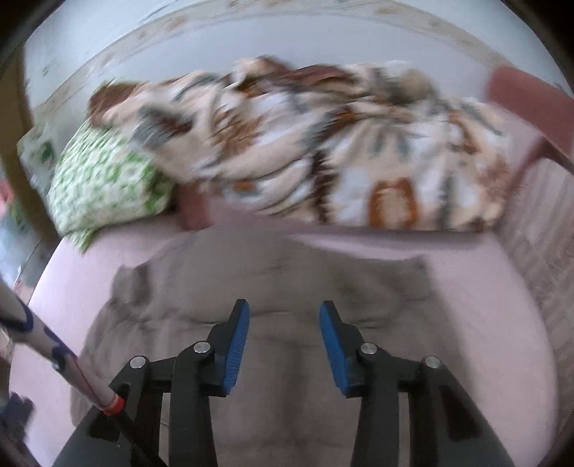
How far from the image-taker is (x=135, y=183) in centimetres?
32.2

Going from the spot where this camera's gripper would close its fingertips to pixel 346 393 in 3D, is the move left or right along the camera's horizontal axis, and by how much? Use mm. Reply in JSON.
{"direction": "right", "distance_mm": 20}

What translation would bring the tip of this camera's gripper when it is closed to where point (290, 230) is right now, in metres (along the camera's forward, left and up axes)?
(0.330, -0.013, 0.073)

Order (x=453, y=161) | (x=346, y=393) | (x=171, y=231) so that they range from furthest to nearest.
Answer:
1. (x=171, y=231)
2. (x=453, y=161)
3. (x=346, y=393)

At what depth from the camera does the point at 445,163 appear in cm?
33.7

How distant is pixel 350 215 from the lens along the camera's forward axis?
15.93 inches

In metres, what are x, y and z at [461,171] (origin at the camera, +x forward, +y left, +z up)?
(0.359, -0.409, 0.175)

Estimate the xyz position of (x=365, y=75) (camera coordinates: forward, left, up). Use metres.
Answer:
(0.360, -0.186, 0.390)

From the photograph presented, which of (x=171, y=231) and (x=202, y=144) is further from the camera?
(x=171, y=231)

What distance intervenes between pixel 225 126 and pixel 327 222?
271 mm

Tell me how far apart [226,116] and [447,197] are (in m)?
0.461

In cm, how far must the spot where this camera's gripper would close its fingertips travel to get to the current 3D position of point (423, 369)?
8.7

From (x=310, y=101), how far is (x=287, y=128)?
79mm

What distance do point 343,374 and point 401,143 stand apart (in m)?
0.438

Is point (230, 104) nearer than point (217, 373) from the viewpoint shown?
No

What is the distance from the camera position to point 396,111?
388mm

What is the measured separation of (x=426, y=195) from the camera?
0.350 metres

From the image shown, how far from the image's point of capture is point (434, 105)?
1.243 feet

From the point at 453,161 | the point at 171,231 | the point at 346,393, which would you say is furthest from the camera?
the point at 171,231

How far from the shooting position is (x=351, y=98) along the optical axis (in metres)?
0.365

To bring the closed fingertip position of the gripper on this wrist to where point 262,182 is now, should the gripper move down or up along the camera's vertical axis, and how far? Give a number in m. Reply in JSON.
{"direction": "up", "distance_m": 0.154}

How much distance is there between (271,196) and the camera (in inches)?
15.20

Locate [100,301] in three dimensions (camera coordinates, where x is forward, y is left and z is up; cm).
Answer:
(33.8, 38.9, -11.3)

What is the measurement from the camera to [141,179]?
1.067 feet

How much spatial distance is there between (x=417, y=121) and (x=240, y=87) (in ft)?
1.391

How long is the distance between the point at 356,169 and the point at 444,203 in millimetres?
193
